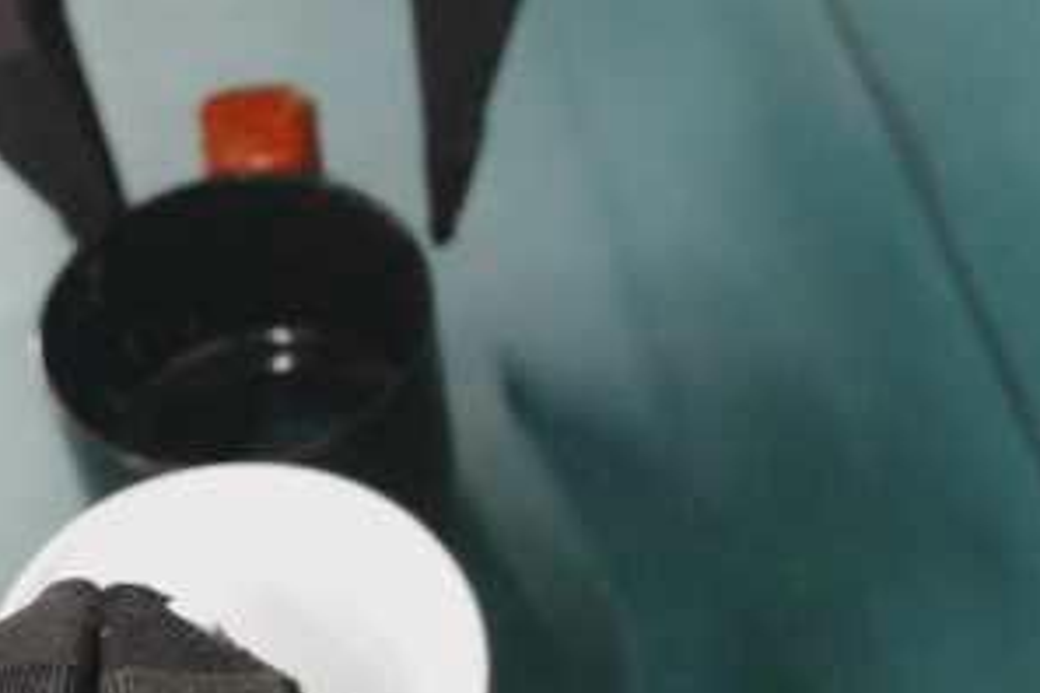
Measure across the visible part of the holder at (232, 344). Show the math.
Physical span: about 7.1 cm
Edge pixels: (51, 292), (438, 357)
Span in the image = sqrt((438 - 51)^2 + (357 - 292)^2) = 392 px
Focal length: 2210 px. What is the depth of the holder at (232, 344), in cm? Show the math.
Depth = focal length * physical span / span in the image = 2210 * 7.1 / 392 = 40.0 cm
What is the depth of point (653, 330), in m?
0.450
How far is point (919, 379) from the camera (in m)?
0.431
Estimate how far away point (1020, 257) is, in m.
0.444
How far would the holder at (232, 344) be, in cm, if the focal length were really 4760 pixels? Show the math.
Depth = focal length * physical span / span in the image = 4760 * 7.1 / 392 = 86.2 cm
